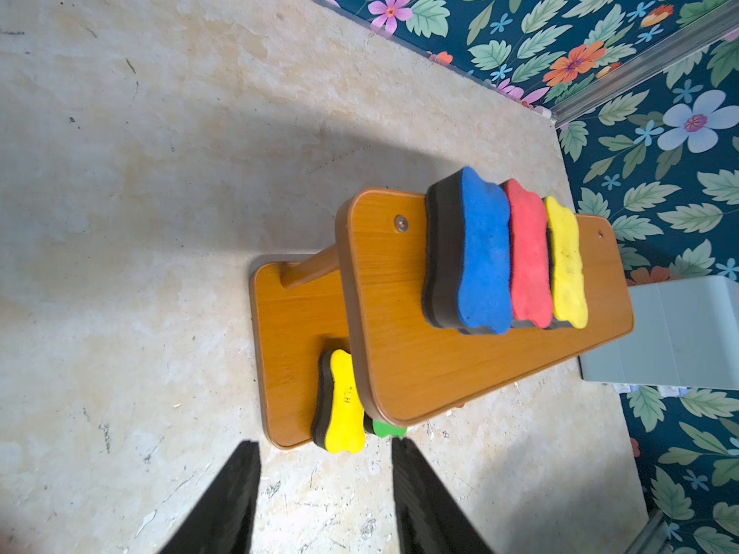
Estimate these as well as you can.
The camera is separated from the orange-brown shelf near x=411, y=354 by 13.7 cm.
The distance between the lens and the point at x=375, y=383 is 12.3 cm.
When the point at x=69, y=520 and the point at x=358, y=333 are compared by distance to the camera, the closer is the point at x=358, y=333.
As the crow flies, the point at x=126, y=284 to the point at x=375, y=383 is 18.2 cm.
From the viewpoint of this photo, the point at x=51, y=53 is 18.7 cm away.
The orange-brown shelf near x=411, y=354 and the point at x=51, y=53 are 30.0 cm apart.
Measured point to point, the point at x=604, y=255 and the point at x=358, y=333 are 26.7 cm apart.
The actual distance between the point at x=69, y=520 and the point at x=103, y=502 is close to 1.6 cm.
